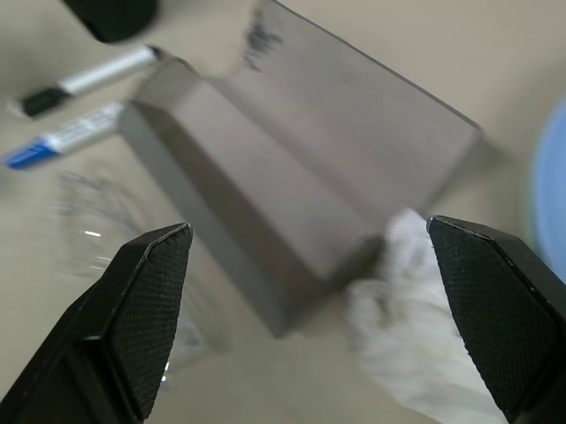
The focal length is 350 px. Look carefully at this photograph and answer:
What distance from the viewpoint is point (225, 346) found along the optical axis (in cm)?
15.8

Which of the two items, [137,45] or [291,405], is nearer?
[291,405]

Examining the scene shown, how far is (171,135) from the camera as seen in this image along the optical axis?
0.688 ft

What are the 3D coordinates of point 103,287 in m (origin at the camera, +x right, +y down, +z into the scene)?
(-0.032, 0.014, 0.065)

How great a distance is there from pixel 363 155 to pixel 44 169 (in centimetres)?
20.0

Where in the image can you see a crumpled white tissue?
(416, 299)

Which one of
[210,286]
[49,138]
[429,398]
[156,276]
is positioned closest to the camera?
[156,276]

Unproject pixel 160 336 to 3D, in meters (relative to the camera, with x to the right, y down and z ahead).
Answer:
(-0.025, 0.027, 0.076)

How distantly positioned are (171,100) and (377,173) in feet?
0.452

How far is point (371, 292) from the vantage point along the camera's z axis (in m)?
0.148

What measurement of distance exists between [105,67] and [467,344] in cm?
27.6

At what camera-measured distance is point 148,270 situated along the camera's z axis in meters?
0.071

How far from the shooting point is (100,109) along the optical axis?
24.0 cm

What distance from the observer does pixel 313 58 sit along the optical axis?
212mm

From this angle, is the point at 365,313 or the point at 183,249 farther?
the point at 365,313

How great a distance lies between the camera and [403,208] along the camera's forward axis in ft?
0.527

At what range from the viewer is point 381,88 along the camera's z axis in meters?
0.189

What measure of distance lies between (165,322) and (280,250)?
0.300 ft
